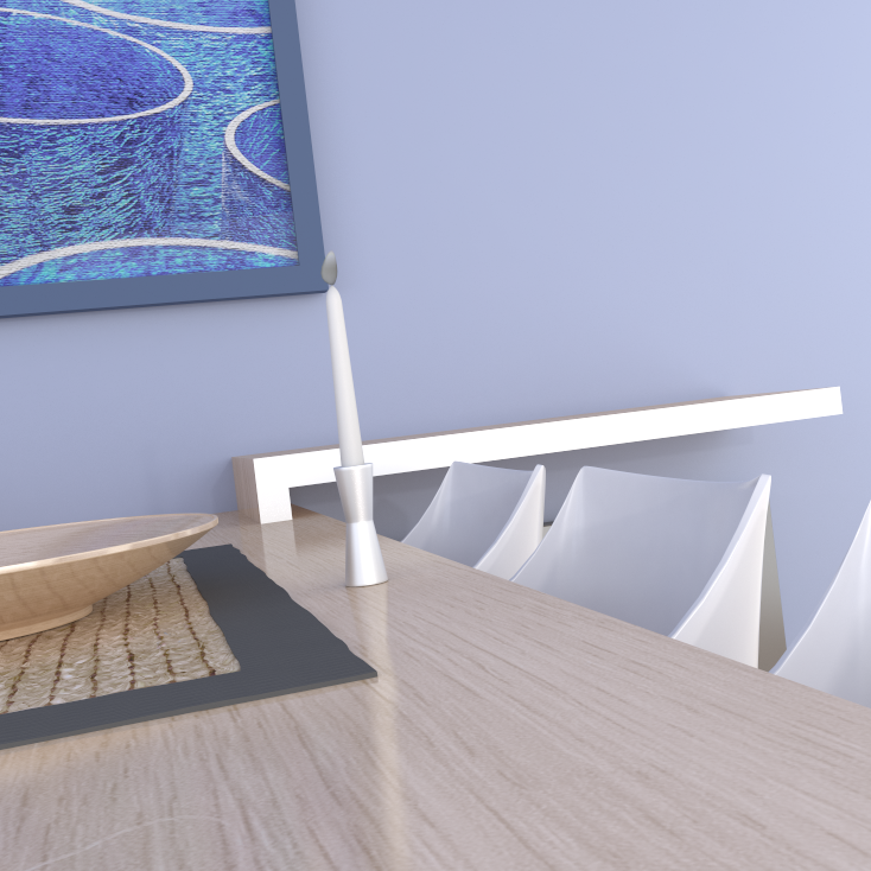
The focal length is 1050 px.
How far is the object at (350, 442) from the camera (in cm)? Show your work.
Edge pixels: (333, 252), (367, 584)
Actual span ≈ 34.7 cm
Apparent span = √((367 - 333)² + (584 - 252)²) = 334 px
Distance from the camera = focal length · actual span / apparent span = 1050 · 34.7 / 334 = 109.1 cm
